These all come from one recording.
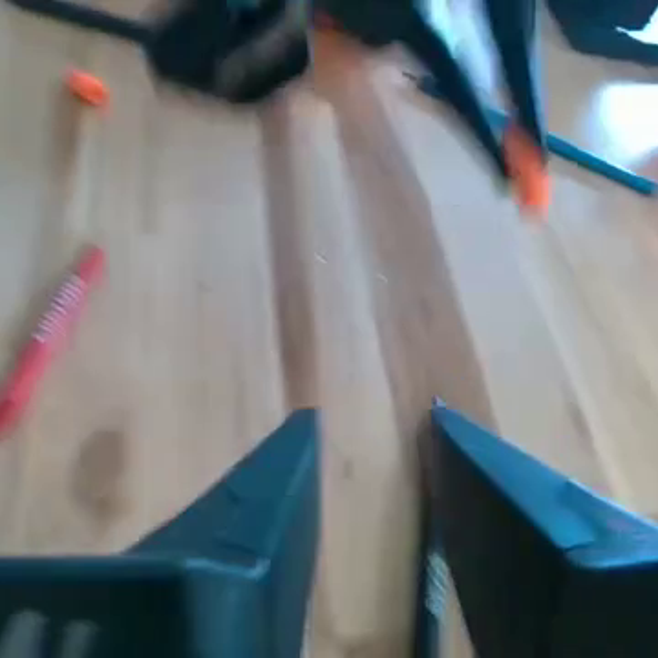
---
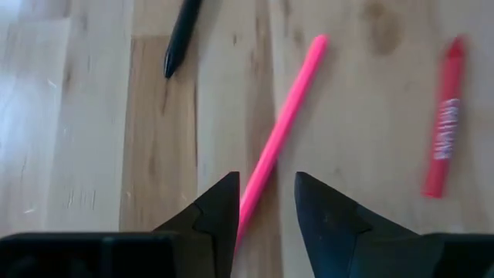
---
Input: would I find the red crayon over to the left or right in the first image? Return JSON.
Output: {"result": "left"}
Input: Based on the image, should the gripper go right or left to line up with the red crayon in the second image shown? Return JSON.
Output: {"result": "right"}
